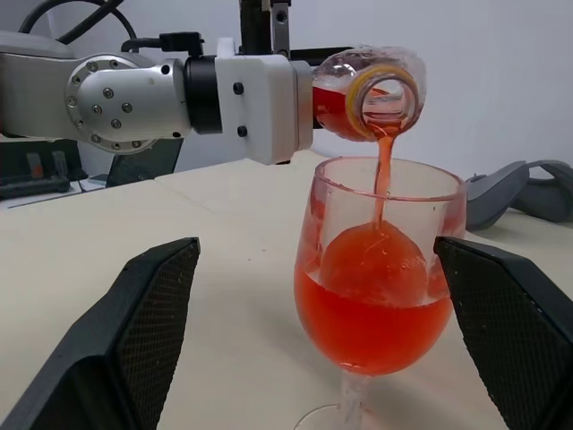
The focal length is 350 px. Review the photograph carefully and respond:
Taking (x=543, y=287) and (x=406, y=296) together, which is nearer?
(x=543, y=287)

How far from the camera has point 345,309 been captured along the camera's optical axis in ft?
0.456

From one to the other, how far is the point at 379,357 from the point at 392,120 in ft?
0.338

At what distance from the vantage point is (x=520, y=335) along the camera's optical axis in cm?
6.6

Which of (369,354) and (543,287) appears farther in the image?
(369,354)

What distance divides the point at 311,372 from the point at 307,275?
5.39 inches

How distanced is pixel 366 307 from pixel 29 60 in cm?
21.4

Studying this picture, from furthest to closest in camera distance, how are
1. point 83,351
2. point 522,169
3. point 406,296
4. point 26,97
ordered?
point 522,169 → point 26,97 → point 406,296 → point 83,351

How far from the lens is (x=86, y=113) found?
0.201 metres

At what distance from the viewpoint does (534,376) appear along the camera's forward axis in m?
0.063

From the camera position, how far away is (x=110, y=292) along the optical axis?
2.67 inches

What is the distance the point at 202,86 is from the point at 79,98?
70 millimetres

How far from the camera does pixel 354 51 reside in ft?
0.554

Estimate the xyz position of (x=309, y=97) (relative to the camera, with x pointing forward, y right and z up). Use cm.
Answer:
(17.1, 1.4, 5.7)

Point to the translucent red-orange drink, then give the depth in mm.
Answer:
(372,322), 136 mm

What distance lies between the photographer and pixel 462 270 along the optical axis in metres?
0.089

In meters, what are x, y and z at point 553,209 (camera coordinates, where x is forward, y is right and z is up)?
(0.515, 0.402, 0.009)

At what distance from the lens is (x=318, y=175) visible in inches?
5.71
